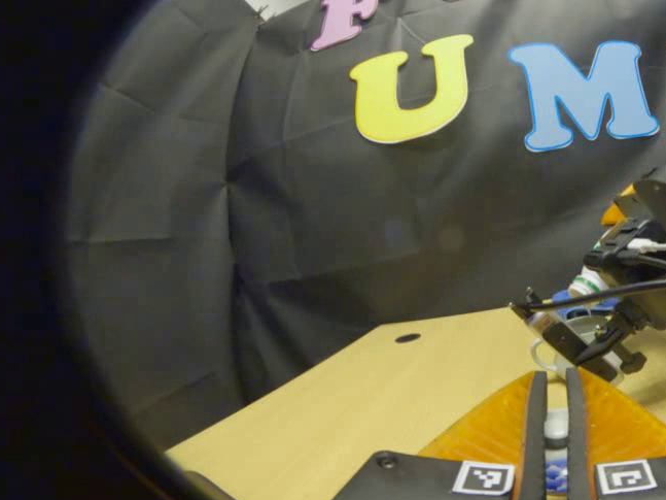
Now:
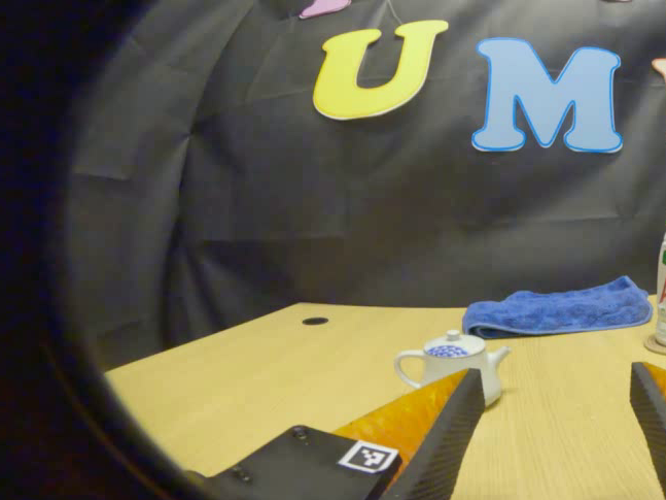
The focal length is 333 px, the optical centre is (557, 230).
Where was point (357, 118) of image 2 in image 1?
[410, 139]
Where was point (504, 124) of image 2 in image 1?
[551, 123]
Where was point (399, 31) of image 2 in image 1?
[426, 50]
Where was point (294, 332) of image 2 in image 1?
[391, 353]
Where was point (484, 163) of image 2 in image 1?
[539, 163]
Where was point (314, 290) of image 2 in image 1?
[395, 309]
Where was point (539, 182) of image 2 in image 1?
[593, 173]
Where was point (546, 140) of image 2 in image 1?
[591, 133]
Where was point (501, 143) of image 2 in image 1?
[552, 142]
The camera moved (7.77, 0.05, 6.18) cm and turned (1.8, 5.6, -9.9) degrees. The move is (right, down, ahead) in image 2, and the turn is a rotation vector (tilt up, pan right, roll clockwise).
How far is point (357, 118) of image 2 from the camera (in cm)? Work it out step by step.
In image 1: (410, 139)
Lens distortion: too large to triangulate
Estimated depth: about 62.6 cm
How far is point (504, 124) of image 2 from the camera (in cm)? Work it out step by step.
In image 1: (551, 123)
Lens distortion: too large to triangulate
Estimated depth: about 71.4 cm
